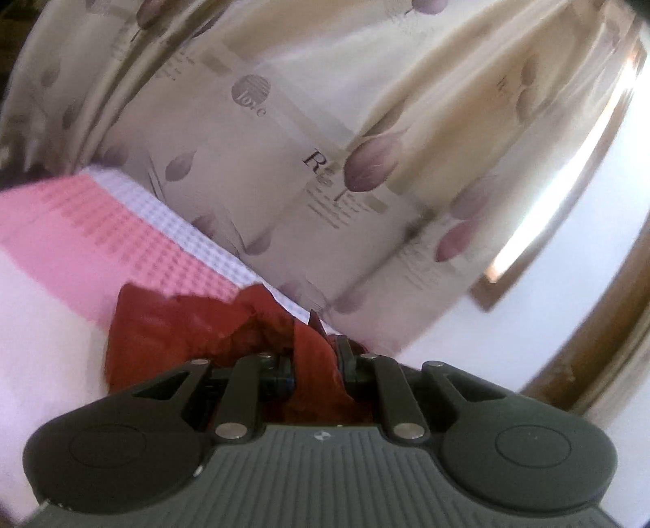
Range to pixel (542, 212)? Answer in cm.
~69.4 cm
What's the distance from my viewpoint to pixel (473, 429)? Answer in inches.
~2.2 in
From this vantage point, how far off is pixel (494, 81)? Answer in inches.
~19.9 in
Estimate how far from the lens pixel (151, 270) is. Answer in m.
~0.441 m
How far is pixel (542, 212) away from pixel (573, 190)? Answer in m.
~0.173 m
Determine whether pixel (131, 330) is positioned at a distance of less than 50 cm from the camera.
yes
